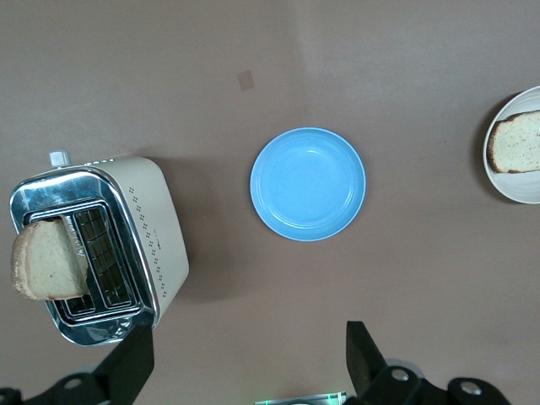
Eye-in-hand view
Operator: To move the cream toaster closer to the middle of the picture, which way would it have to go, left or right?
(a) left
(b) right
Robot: (b) right
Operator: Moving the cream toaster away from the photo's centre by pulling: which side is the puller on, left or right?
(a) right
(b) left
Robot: (b) left
